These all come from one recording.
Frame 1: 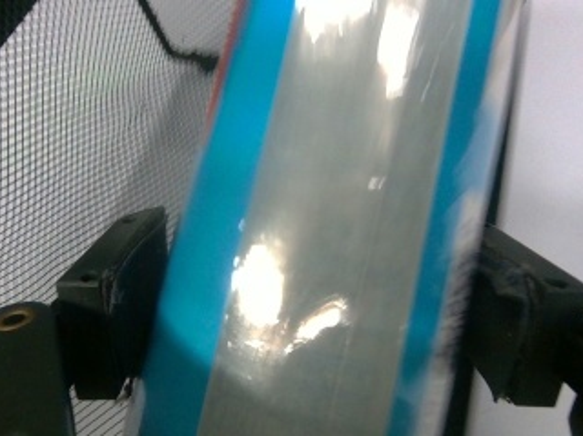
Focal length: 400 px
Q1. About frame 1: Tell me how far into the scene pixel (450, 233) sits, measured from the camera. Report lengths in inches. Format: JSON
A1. {"answer_in": 3}

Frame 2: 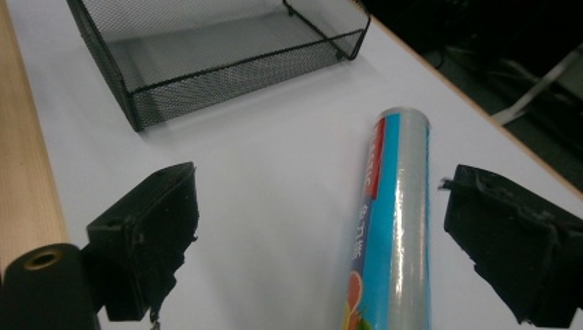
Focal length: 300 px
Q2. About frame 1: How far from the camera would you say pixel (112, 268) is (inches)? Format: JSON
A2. {"answer_in": 3}

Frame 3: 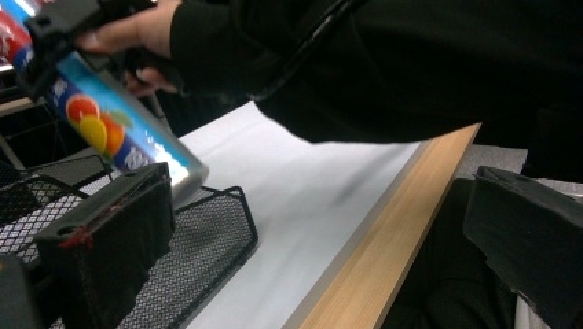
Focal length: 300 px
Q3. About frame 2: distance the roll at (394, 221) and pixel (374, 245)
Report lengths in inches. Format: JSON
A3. {"answer_in": 1}

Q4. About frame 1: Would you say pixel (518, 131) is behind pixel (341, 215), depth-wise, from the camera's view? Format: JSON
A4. {"answer": true}

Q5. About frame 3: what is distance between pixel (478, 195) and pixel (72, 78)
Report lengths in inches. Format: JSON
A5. {"answer_in": 12}

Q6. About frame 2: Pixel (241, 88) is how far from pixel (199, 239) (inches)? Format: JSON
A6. {"answer_in": 7}

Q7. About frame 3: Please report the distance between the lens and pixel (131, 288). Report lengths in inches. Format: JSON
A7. {"answer_in": 3}

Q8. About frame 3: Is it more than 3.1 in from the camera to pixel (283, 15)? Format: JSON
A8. {"answer": true}

